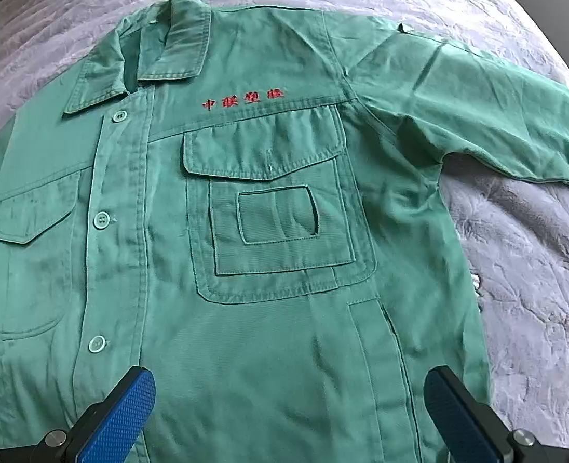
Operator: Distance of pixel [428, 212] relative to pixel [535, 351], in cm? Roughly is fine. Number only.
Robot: 15
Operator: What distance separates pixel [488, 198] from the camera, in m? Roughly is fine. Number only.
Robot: 0.24
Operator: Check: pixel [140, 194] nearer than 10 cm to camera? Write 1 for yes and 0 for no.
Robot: 0
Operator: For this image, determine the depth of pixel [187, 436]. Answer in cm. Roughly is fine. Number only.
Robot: 16
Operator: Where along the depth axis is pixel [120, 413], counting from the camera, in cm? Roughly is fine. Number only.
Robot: 8
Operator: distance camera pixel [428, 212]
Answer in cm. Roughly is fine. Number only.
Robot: 22
